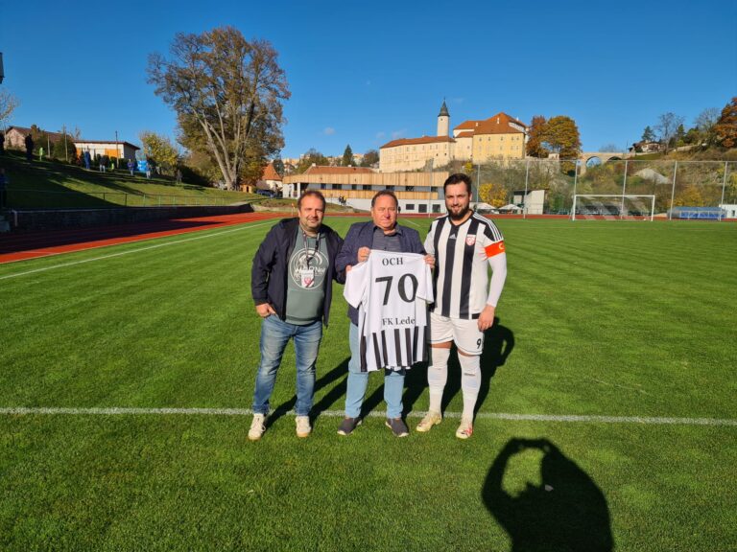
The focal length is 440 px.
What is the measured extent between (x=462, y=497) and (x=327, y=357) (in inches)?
109

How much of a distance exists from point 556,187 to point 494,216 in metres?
8.98

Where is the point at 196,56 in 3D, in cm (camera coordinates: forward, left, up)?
(4544, 1781, 2277)

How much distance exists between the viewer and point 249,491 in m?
2.73

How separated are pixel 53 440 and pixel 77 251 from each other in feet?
38.8

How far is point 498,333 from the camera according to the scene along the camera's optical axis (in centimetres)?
629

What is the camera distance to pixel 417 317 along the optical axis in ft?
11.3

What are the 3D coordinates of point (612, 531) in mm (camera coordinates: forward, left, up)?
(2469, -1372, -1437)

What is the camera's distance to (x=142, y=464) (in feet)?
9.75

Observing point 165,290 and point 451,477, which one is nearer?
point 451,477

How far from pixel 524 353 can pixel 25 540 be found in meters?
4.91

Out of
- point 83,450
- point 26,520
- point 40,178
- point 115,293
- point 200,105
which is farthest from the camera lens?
point 200,105

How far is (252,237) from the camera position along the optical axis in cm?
1881

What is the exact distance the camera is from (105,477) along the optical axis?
2.82 metres

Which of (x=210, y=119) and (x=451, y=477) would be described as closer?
(x=451, y=477)

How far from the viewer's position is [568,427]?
3613 millimetres

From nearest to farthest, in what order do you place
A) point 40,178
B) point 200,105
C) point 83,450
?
1. point 83,450
2. point 40,178
3. point 200,105

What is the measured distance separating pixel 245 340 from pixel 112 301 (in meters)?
3.17

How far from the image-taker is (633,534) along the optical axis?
7.99 ft

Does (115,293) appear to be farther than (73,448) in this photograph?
Yes

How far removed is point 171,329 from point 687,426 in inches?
230

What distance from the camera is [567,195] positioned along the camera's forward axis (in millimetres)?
48750

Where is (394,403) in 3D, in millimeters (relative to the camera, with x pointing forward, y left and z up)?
(3512, -211, -1024)
